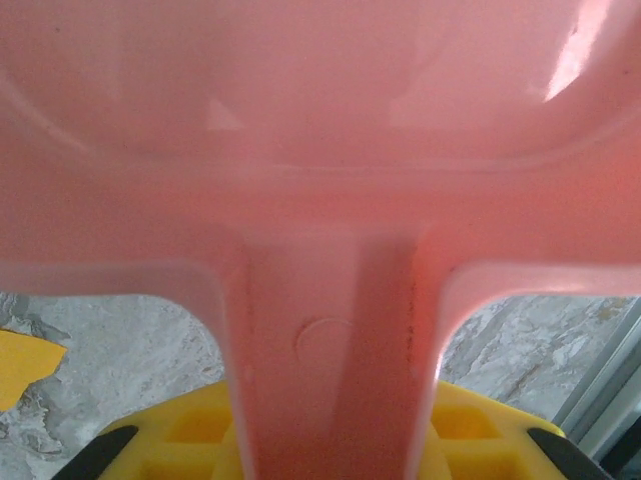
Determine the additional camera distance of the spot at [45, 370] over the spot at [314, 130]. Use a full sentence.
The offset in depth of the spot at [45, 370] relative to the spot at [314, 130] is 4.1in.
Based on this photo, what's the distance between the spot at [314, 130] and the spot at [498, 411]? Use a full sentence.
The direct distance between the spot at [314, 130] and the spot at [498, 411] works out to 2.4in.
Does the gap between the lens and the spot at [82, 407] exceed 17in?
no
